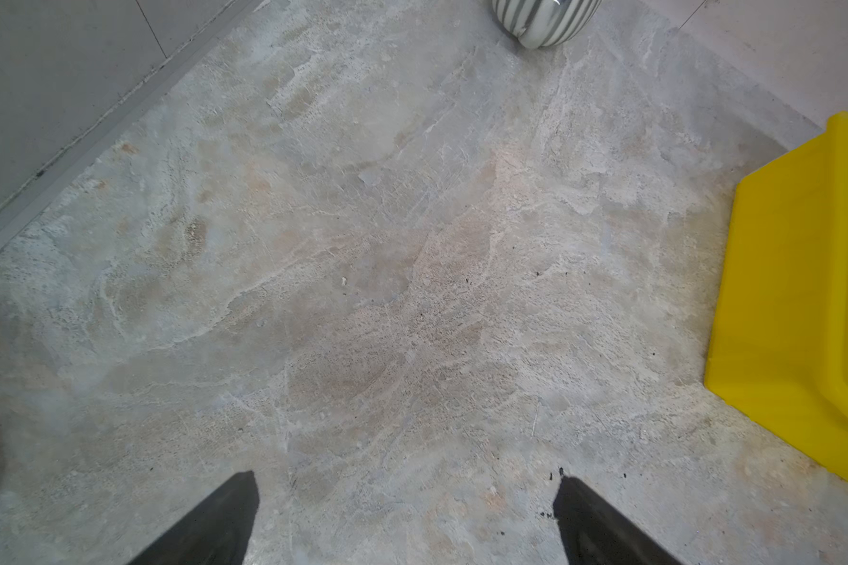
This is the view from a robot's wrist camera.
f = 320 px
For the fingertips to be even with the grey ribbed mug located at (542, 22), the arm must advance 0.27 meters.
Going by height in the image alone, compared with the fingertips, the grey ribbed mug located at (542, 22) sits higher.
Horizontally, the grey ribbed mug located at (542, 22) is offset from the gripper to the right.
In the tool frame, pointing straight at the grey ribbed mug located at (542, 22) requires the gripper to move up.
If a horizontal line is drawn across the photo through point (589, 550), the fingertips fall above it.
